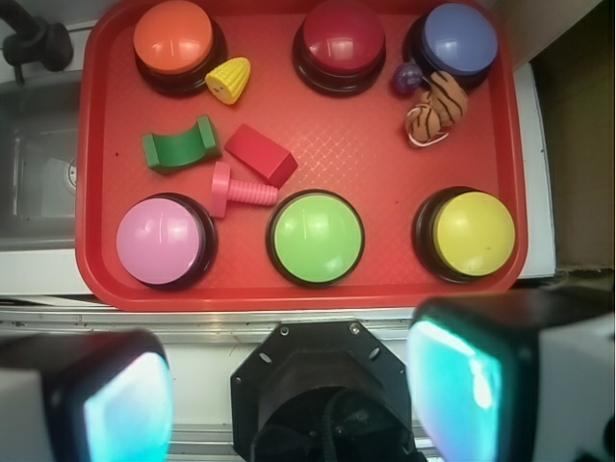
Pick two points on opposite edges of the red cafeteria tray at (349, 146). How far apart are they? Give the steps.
Actual size ≈ 41.3 cm
Edge pixels: (79, 155), (521, 155)
Apparent size = 521 − 79 = 442 px
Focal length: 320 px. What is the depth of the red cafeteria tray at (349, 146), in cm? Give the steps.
Distance from the camera = focal length × actual size ÷ apparent size = 320 × 41.3 ÷ 442 = 29.9 cm
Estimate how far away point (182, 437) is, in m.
0.278
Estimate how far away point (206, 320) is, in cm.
28.4
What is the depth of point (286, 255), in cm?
25.9
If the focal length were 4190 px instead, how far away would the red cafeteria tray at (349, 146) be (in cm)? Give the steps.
Distance from the camera = focal length × actual size ÷ apparent size = 4190 × 41.3 ÷ 442 = 391.5 cm
